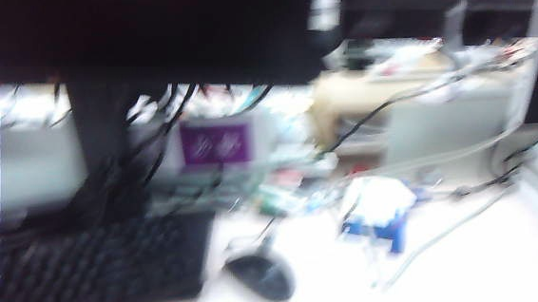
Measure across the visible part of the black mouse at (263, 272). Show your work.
True span ≈ 4.8 cm
Edge pixels: (252, 289), (273, 258)
Span in pixels = √((273 - 252)² + (289 - 258)²) = 37 px
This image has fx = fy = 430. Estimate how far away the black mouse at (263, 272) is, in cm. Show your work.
Distance = focal length · true span / span in pixels = 430 · 4.8 / 37 = 55.8 cm
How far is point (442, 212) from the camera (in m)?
0.721
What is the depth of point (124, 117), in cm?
54.3
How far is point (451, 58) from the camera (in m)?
0.811
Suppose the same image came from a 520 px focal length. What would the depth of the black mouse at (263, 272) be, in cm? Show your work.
Distance = focal length · true span / span in pixels = 520 · 4.8 / 37 = 67.5 cm
